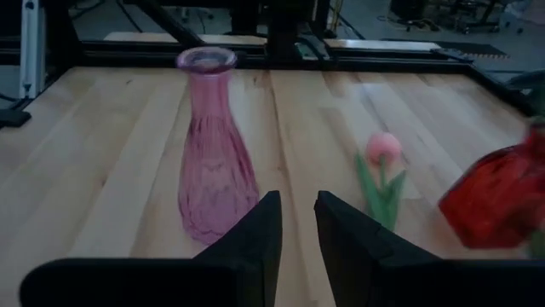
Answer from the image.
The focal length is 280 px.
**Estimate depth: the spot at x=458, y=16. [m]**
The camera is 3.647 m from the spot at x=458, y=16.

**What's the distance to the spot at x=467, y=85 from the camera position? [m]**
About 0.489 m from the camera.

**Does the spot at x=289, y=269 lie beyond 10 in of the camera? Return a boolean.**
false

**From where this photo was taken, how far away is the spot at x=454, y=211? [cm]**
Roughly 24.9 cm.

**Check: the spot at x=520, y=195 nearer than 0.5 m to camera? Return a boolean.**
true

